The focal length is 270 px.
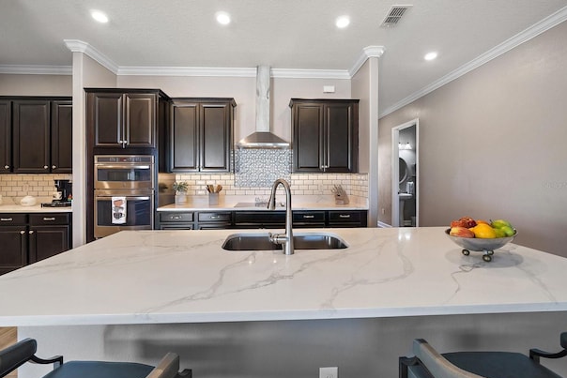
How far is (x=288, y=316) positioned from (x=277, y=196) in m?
3.25

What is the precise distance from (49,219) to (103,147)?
3.54 ft

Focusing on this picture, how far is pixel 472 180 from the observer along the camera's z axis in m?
3.79

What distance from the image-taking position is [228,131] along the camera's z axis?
144 inches

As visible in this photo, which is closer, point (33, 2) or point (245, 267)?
point (245, 267)

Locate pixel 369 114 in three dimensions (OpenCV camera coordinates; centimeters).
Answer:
(105, -91, 338)

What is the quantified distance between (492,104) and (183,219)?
13.3ft

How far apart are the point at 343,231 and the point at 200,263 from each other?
107 cm

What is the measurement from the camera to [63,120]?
345 cm

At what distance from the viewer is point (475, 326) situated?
123cm

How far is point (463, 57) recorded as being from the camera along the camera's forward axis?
11.7 ft

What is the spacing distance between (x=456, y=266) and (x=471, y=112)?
3.47 metres

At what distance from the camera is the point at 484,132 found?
3.57m

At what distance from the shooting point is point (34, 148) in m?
3.44

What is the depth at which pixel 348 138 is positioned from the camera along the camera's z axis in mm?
3743

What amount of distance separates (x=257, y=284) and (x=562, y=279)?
114 centimetres

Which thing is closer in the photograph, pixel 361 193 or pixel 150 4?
pixel 150 4

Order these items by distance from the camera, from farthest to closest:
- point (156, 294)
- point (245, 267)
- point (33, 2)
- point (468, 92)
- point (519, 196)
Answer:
1. point (468, 92)
2. point (519, 196)
3. point (33, 2)
4. point (245, 267)
5. point (156, 294)

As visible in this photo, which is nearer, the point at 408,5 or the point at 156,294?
the point at 156,294

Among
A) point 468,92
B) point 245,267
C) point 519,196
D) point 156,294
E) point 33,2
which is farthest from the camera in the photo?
point 468,92

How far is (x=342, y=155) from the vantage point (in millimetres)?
3750

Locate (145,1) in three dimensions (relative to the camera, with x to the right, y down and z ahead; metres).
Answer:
(-1.23, -1.67, 2.40)

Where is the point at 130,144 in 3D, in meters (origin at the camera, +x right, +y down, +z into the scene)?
(-1.83, -0.53, 3.24)
